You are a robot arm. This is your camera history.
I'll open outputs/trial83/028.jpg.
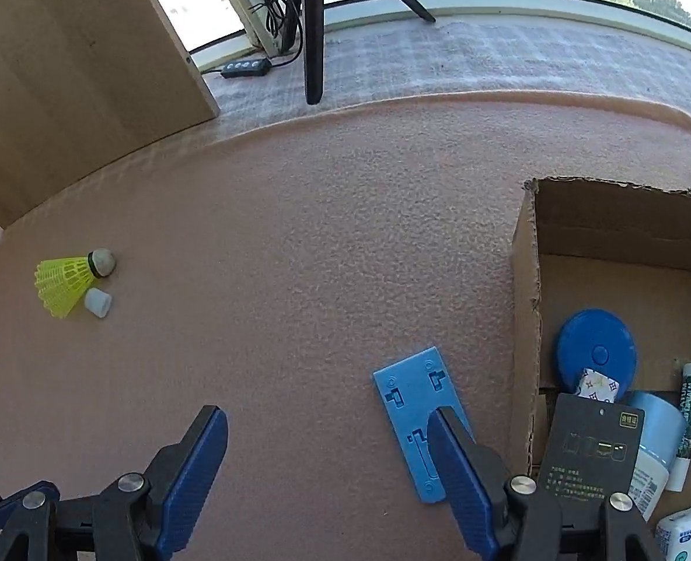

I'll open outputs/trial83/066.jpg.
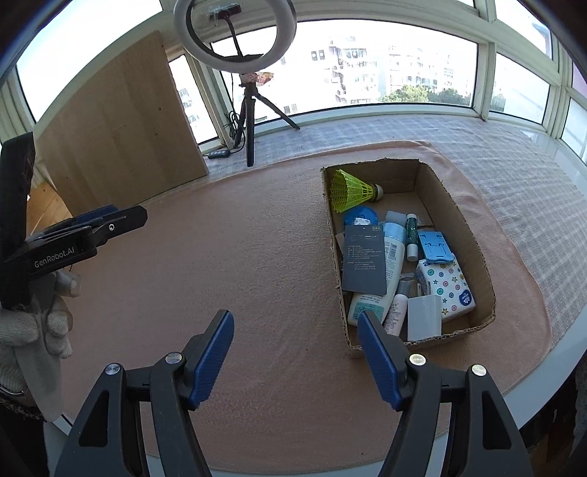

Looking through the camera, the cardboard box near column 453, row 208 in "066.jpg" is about 22.8 centimetres away.
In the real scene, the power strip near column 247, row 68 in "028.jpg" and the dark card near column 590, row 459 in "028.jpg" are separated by 41.8 centimetres, point to point.
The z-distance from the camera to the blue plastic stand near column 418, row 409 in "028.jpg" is 15.6 centimetres.
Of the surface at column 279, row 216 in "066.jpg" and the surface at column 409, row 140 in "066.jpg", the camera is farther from the surface at column 409, row 140 in "066.jpg".
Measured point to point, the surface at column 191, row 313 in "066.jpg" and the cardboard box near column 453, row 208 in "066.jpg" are 37.8 centimetres apart.
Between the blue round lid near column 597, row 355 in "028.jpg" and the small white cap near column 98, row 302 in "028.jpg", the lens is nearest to the blue round lid.
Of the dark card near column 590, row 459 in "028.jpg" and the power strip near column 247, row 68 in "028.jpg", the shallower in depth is the dark card.
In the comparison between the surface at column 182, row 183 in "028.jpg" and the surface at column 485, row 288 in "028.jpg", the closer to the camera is the surface at column 485, row 288 in "028.jpg".
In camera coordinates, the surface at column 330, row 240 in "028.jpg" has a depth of 21.0 centimetres.
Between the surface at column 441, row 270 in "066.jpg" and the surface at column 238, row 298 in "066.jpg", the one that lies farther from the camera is the surface at column 238, row 298 in "066.jpg".
